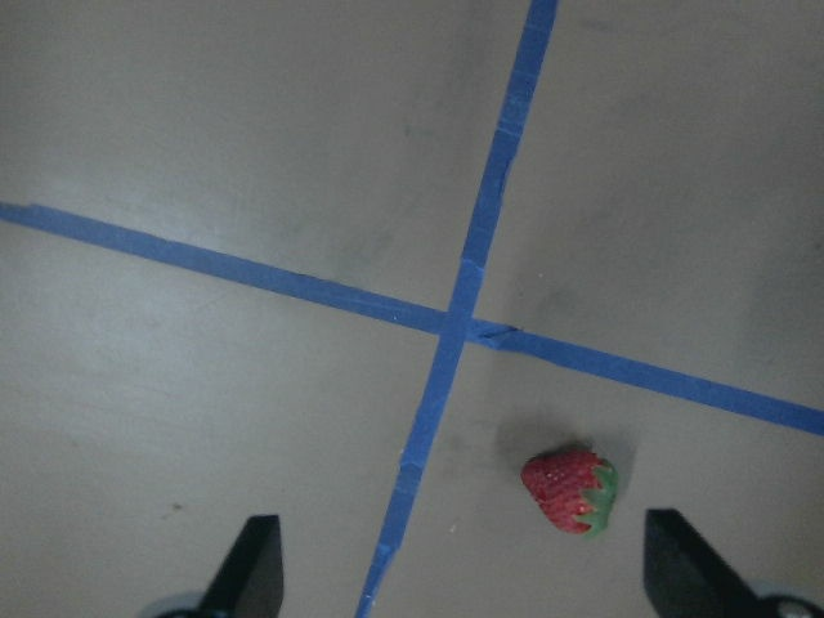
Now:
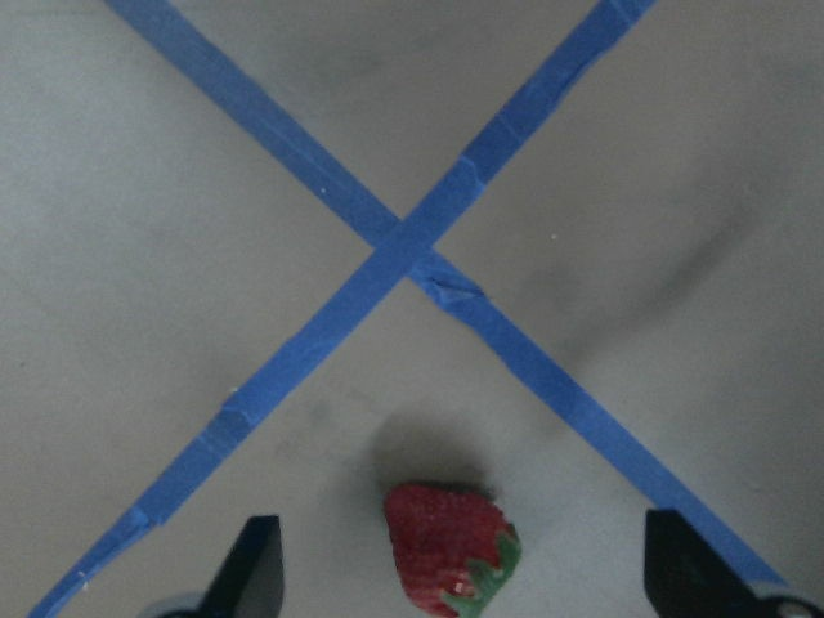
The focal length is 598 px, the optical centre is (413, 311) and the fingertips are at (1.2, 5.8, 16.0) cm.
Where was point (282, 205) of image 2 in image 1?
[377, 337]
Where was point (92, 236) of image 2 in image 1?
[286, 404]
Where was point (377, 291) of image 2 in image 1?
[454, 358]
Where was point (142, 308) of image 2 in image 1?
[330, 429]
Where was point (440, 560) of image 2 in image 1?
[563, 498]
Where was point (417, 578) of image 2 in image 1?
[556, 514]
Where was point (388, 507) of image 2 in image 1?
[524, 480]
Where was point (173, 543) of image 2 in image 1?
[412, 557]
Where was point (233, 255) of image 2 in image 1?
[364, 377]
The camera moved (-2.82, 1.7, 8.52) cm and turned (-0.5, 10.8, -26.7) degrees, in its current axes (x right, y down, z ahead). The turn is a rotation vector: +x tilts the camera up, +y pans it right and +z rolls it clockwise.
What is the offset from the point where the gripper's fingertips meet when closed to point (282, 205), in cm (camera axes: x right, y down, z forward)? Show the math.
In image 1: (377, 337)
Lens distortion: small
Without the rotation = (377, 337) rotated by (0.5, -10.8, 26.7) degrees = (258, 287)
Parallax in y = 287 - 205 = 82 px
Pixels from centre = 287 - 311 = -24 px
Depth = (focal length × move down - pixels from centre × move ahead) / parallax = (598 × 1.7 - (-24) × 8.52) / 82 = (1016.6 - (-204.48)) / 82 = 1221.08 / 82 = 14.9 cm
Right of the camera = (x - centre x) × depth / focal length = (282 - 413) × 14.9 / 598 = -3.3 cm
Down from the camera = (y - centre y) × depth / focal length = (205 - 311) × 14.9 / 598 = -2.6 cm
Offset = (right, down, depth) - fingertips = (-3.3, -2.6, 14.9) - (1.2, 5.8, 16.0) = (-4.5, -8.4, -1.1) cm
Between the fingers? no
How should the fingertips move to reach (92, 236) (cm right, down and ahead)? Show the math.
In image 1: (286, 404)
Lens distortion: small
Without the rotation = (286, 404) rotated by (0.5, -10.8, 26.7) degrees = (136, 306)
Parallax in y = 306 - 236 = 70 px
Pixels from centre = 306 - 311 = -5 px
Depth = (focal length × move down - pixels from centre × move ahead) / parallax = (598 × 1.7 - (-5) × 8.52) / 70 = (1016.6 - (-42.6)) / 70 = 1059.2 / 70 = 15.1 cm
Right of the camera = (x - centre x) × depth / focal length = (92 - 413) × 15.1 / 598 = -8.1 cm
Down from the camera = (y - centre y) × depth / focal length = (236 - 311) × 15.1 / 598 = -1.9 cm
Offset = (right, down, depth) - fingertips = (-8.1, -1.9, 15.1) - (1.2, 5.8, 16.0) = (-9.3, -7.7, -0.9) cm
Between the fingers? no
